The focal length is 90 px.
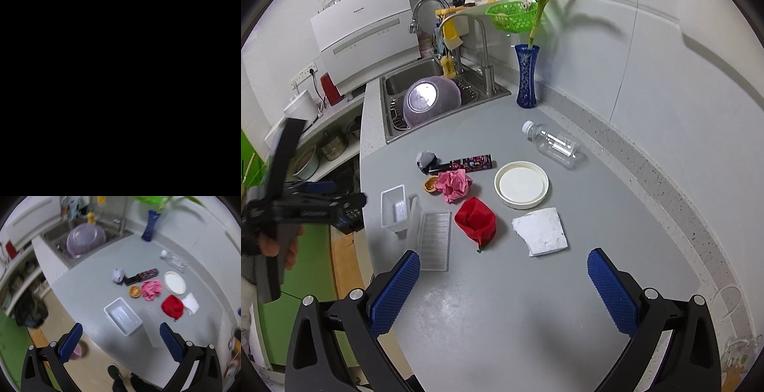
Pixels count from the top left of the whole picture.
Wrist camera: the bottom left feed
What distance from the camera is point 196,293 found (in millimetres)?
308

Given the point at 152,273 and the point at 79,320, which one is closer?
the point at 79,320

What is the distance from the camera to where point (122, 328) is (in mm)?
222

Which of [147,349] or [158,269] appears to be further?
[158,269]

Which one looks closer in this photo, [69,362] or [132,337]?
[132,337]

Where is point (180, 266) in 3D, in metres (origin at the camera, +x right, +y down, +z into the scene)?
(0.274, -0.152, 0.354)

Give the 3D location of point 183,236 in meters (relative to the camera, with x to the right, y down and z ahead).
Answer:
(0.302, -0.304, 0.303)

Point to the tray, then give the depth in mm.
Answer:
(123, 315), 235 mm

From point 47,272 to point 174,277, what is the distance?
493 mm

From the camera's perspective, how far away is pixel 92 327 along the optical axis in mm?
217

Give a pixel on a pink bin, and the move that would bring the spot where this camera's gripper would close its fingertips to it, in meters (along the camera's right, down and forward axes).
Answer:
(77, 351), offset (-0.488, 0.546, 0.679)

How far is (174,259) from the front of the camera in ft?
1.225

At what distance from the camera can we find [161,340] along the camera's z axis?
0.722 ft

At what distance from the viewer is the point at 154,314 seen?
24.8cm

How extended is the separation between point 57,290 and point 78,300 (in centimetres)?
8.9

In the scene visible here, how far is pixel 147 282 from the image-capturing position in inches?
9.81

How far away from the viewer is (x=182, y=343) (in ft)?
0.210

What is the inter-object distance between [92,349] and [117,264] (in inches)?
36.95

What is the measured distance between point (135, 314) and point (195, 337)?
255 mm
